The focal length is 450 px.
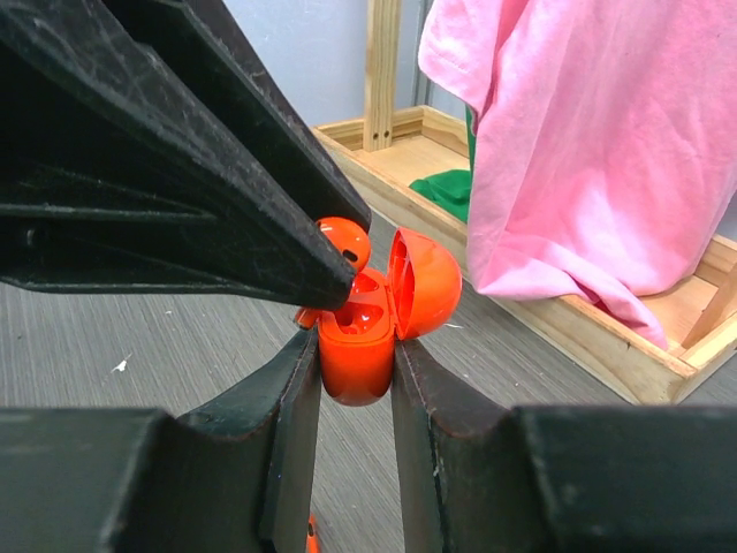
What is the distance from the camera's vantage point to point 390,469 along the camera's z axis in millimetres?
314

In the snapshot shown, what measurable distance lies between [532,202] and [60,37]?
433 millimetres

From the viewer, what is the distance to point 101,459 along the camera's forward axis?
1.27 inches

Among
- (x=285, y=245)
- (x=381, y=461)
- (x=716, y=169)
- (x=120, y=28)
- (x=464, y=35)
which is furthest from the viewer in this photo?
(x=716, y=169)

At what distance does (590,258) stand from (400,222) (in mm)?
215

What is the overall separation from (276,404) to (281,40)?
69.7 cm

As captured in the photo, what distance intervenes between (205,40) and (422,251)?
0.069 meters

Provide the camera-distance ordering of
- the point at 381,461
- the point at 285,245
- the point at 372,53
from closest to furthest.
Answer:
the point at 285,245
the point at 381,461
the point at 372,53

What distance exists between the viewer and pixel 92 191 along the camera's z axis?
89mm

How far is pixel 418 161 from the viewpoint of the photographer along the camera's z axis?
70.4 centimetres

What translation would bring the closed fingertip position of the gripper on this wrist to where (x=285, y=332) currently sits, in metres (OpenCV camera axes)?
(-0.069, 0.029, 0.265)

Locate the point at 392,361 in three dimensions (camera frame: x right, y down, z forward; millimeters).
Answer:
(8, 21, 119)

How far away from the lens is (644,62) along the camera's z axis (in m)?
0.355

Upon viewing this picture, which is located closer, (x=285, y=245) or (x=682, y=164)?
(x=285, y=245)

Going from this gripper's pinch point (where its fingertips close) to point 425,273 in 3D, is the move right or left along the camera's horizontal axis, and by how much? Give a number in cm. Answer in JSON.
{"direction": "right", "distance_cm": 1.8}

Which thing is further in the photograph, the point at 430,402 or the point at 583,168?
the point at 583,168

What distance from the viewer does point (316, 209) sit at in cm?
11.6

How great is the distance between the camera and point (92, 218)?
88 mm

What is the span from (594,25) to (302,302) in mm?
310

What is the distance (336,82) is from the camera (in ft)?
2.440

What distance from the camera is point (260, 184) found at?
0.294 feet

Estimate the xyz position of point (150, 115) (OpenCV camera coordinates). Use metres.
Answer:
(-0.034, -0.027, 0.072)

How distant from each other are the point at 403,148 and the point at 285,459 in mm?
715

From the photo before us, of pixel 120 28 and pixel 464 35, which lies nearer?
pixel 120 28

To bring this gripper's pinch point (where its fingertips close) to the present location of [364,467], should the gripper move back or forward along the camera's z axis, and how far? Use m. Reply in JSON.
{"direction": "forward", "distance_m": 0.166}

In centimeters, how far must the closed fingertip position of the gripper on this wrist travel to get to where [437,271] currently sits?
4.5

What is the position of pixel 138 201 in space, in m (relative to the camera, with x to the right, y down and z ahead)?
(-0.045, -0.016, 0.090)
